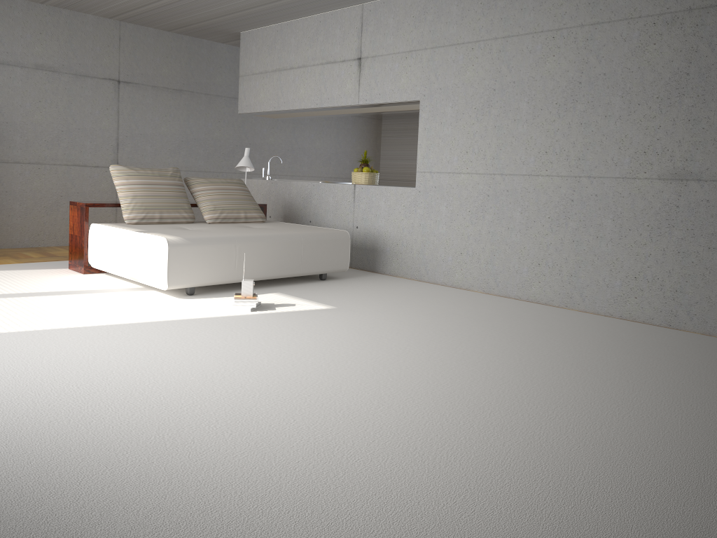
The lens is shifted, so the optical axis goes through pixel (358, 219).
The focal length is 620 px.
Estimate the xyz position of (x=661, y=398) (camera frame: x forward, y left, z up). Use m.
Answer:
(3.25, -1.59, -0.94)

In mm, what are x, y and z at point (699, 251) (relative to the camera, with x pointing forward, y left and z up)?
(4796, -2639, -251)

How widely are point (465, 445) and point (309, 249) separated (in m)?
3.83

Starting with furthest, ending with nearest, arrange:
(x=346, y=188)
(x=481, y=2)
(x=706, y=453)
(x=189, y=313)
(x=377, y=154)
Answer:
(x=377, y=154) → (x=346, y=188) → (x=481, y=2) → (x=189, y=313) → (x=706, y=453)

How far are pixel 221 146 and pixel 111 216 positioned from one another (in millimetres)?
2101

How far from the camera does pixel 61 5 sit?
8013 mm

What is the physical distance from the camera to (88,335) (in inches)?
156

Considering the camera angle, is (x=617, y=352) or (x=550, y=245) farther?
(x=550, y=245)

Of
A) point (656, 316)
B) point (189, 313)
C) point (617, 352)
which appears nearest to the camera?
point (617, 352)

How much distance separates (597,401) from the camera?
315cm

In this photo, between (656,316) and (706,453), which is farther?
(656,316)

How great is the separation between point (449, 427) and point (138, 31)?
798cm

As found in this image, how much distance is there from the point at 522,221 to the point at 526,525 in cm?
414

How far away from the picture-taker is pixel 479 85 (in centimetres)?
618

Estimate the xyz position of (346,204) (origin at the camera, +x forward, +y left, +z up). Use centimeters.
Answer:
(755, 15, 19)

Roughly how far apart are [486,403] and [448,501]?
1010 mm

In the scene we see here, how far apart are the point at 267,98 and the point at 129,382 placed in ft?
19.8

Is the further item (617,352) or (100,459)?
(617,352)

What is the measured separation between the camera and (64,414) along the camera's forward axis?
2.69 metres

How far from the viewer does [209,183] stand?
277 inches

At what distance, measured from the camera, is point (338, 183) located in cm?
764

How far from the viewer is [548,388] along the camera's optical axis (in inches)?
131

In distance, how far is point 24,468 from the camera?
219cm
